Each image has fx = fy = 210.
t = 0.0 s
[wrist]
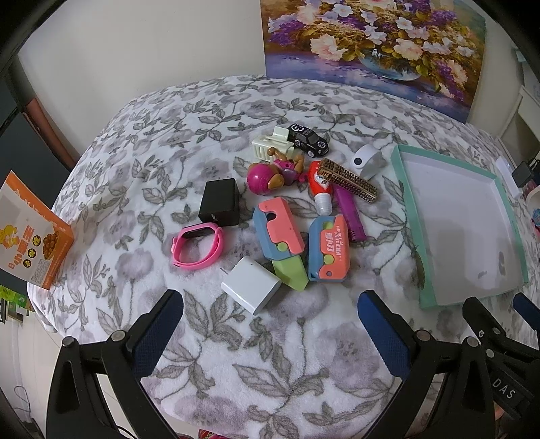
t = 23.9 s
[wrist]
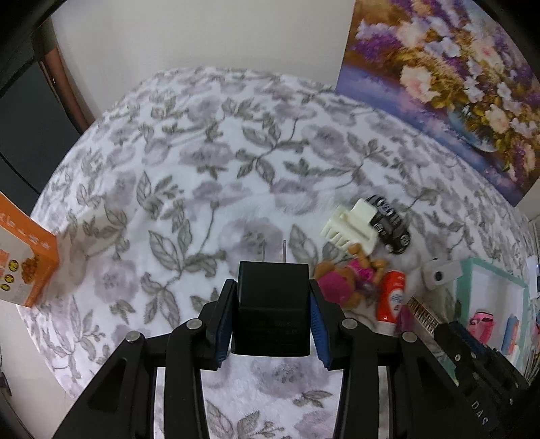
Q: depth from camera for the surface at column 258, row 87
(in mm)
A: 329 millimetres
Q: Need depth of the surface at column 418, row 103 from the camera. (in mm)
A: 263 millimetres
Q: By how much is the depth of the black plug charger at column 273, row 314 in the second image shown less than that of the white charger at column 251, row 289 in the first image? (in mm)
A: 86 millimetres
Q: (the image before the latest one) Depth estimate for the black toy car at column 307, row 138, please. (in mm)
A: 270 millimetres
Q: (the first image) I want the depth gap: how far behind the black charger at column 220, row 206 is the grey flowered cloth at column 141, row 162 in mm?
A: 95 millimetres
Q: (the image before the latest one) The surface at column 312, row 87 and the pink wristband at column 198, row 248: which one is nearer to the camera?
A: the pink wristband at column 198, row 248
